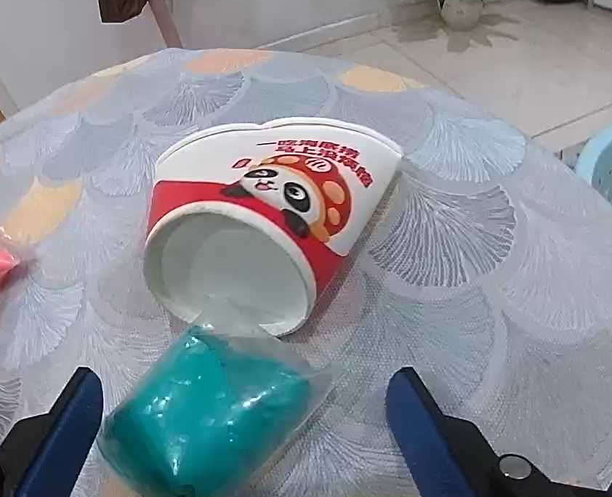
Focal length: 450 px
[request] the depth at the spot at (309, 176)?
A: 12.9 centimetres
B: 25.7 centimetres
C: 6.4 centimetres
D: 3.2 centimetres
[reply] A
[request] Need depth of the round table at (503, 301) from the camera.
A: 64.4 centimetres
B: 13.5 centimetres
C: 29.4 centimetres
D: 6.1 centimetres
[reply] B
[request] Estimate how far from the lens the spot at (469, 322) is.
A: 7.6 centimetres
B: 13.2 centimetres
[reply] B
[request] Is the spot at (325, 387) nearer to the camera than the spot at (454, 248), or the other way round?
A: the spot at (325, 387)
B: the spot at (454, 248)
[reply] A
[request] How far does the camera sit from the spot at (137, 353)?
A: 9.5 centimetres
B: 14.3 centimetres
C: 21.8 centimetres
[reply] B
